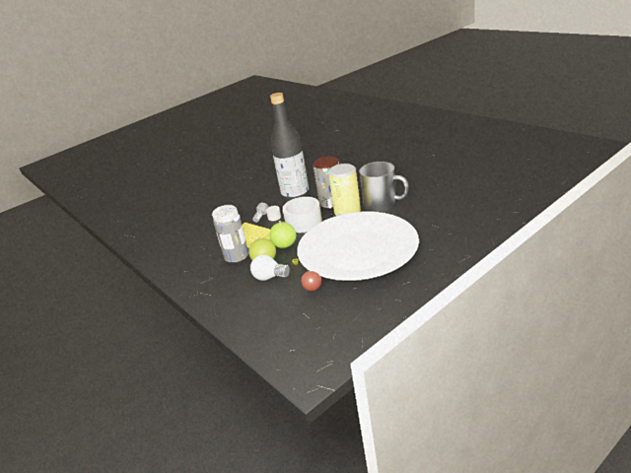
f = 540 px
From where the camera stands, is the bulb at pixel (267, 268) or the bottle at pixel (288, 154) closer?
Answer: bulb
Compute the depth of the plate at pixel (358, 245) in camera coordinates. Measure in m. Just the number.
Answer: 1.24
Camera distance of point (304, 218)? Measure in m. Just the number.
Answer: 1.31
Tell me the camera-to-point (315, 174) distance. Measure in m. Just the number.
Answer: 1.37
